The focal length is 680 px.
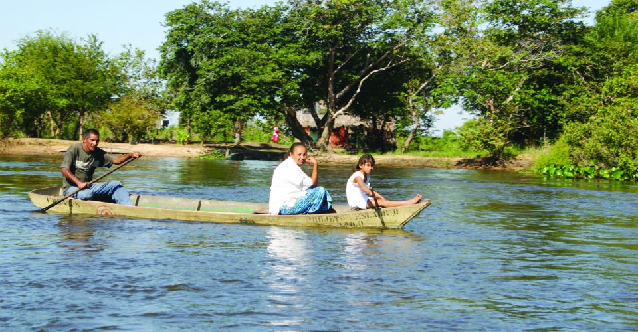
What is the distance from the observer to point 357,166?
38.2 feet

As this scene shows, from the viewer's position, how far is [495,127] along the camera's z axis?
32312 mm

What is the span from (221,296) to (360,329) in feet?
5.48

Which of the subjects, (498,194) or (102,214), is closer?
(102,214)

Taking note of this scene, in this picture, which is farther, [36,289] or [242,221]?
[242,221]

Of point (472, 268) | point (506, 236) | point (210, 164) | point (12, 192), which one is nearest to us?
point (472, 268)

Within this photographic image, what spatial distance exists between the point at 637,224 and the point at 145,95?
4230 cm

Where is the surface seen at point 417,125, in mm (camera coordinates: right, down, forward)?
(5587, -2314, 38469)

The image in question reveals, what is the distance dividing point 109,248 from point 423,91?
107 ft

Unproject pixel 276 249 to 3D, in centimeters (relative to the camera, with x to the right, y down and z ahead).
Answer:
(-59, 117, 949)

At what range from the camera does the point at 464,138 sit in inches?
1296

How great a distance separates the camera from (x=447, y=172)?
1169 inches

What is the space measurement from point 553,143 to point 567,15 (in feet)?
20.6

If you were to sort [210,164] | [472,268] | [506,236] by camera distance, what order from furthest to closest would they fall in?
[210,164], [506,236], [472,268]

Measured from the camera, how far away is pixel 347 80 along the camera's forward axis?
4081 cm

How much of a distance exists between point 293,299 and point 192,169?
2219 cm

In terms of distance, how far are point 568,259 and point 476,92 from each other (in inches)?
974

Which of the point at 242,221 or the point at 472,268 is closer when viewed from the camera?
the point at 472,268

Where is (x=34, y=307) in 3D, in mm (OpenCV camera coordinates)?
(-2613, 1302, 6234)

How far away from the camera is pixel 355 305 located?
21.6 feet

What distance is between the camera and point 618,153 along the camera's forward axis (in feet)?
81.6

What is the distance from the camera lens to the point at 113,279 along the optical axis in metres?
7.39

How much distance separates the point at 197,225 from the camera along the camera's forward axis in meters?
11.6
